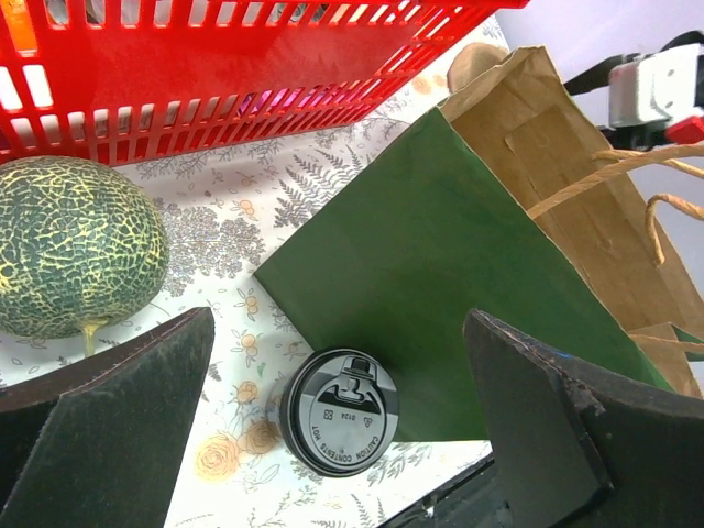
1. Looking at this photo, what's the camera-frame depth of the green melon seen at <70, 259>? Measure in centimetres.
23.4cm
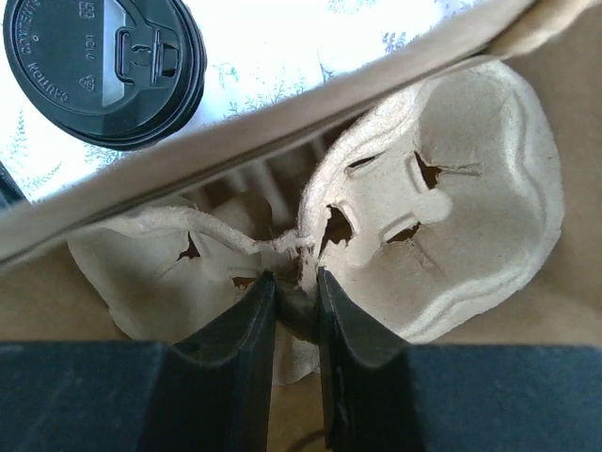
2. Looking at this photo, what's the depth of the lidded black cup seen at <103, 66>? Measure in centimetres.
17.1cm
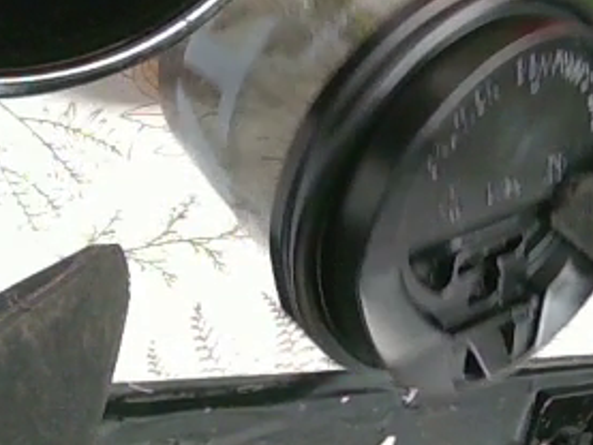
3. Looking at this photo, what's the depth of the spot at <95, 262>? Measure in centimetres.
13.8cm
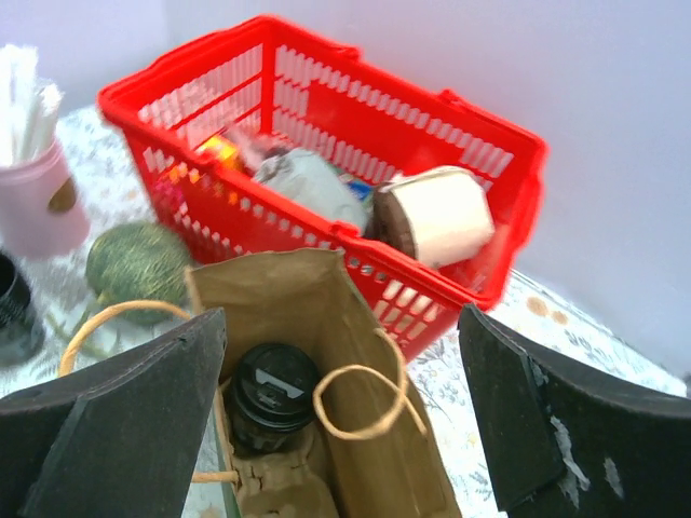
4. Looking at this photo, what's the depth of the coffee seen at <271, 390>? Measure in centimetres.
39.1cm
